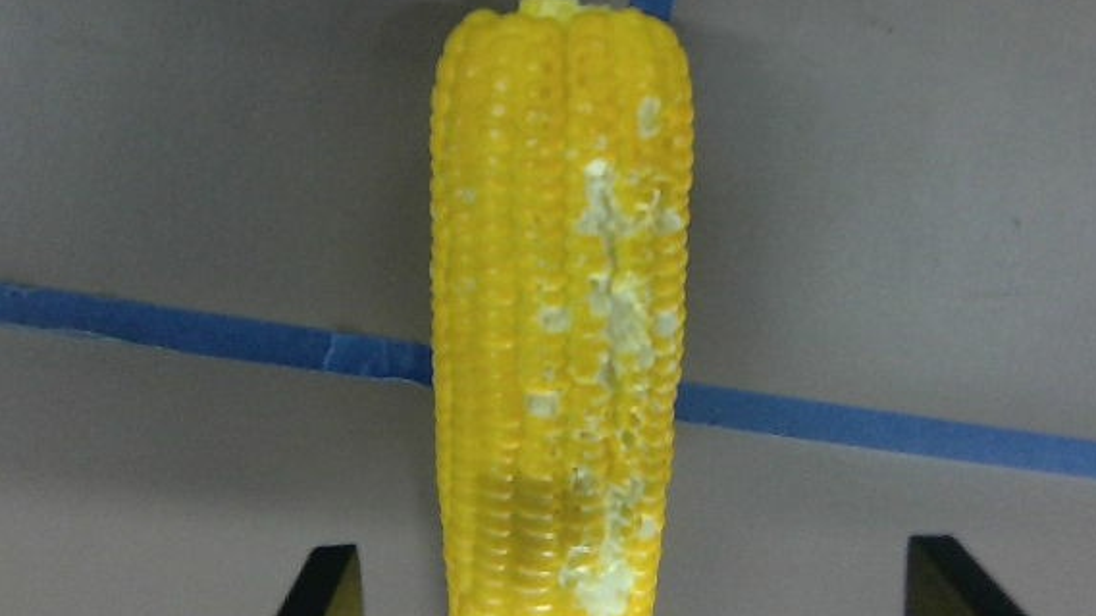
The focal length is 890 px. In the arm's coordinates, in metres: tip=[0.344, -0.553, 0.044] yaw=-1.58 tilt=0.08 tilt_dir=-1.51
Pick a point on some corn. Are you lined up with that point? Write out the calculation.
Corn: pixel (563, 116)
Going straight down, the gripper lands at: (617, 530)
Offset right in the image: about -0.009 m
Offset up in the image: about 0.079 m
Image right, in the arm's axes = (cos(yaw), sin(yaw)) = (cos(-1.58), sin(-1.58)) = (-0.009, -1.000)
Image up, in the arm's axes = (-sin(yaw), cos(yaw)) = (1.000, -0.009)
Move = offset right * image right + offset up * image up = -0.009 * (-0.009, -1.000) + 0.079 * (1.000, -0.009) = (0.079, 0.008) m
Goal = tip + move = (0.344, -0.553) + (0.079, 0.008) = (0.423, -0.545) m
Length of the move = sqrt(0.079^2 + 0.008^2) = 0.079 m
Lined up (within 0.02 m)? 0.079 >= 0.02, so no
